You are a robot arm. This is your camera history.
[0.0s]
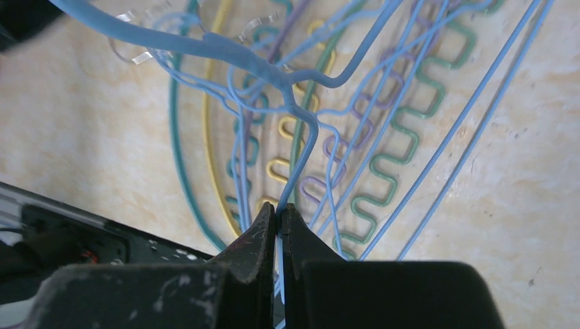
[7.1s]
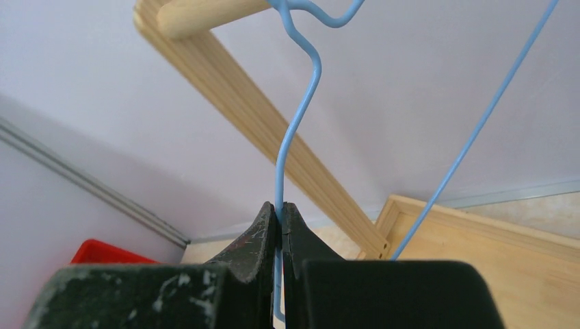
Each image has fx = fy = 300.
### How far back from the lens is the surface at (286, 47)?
44.0 cm

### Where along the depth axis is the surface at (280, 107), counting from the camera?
52.7 cm

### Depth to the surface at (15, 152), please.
68.0 cm

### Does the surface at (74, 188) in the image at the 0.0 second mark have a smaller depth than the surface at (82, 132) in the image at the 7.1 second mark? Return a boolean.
true

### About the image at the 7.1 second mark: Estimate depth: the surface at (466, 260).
52.2 cm

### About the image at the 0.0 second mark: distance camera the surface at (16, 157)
44.2 cm

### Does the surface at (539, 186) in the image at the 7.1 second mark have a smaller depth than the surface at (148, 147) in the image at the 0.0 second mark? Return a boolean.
false

